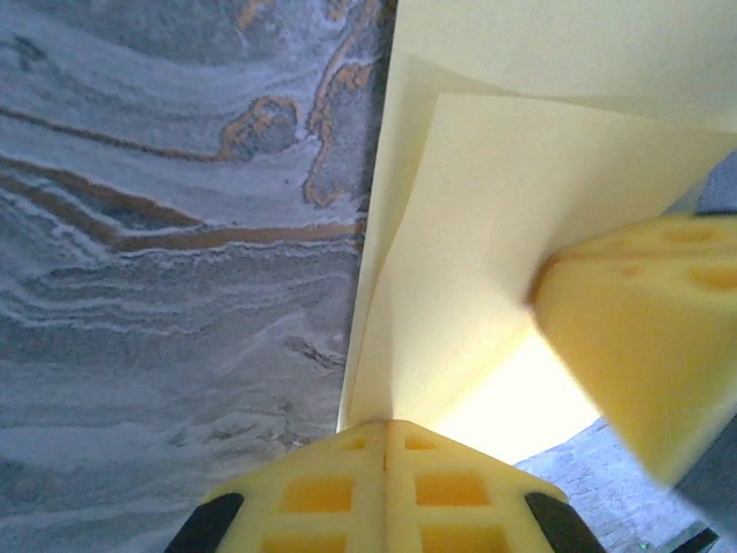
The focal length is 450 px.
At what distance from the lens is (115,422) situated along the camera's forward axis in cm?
6.1

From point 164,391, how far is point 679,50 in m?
0.105

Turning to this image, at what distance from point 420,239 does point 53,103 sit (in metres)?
0.050

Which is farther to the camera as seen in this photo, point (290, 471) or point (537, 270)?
point (537, 270)

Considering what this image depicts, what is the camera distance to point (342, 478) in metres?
0.069

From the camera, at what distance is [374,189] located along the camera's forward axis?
6.5cm

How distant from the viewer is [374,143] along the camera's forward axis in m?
0.062

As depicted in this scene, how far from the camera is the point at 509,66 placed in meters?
0.065

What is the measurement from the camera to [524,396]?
0.379 feet

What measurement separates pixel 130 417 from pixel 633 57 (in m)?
0.098

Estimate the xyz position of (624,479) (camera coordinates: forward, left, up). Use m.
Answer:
(0.200, -0.112, -0.091)

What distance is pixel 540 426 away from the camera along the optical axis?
0.426 ft

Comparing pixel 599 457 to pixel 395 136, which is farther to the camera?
pixel 599 457

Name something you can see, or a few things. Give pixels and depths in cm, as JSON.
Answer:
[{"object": "paper", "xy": [495, 219], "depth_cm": 7.9}]

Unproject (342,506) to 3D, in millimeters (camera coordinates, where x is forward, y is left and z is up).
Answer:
(70, 5, -35)

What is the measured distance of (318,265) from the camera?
0.217 feet

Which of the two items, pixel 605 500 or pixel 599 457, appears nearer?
pixel 599 457
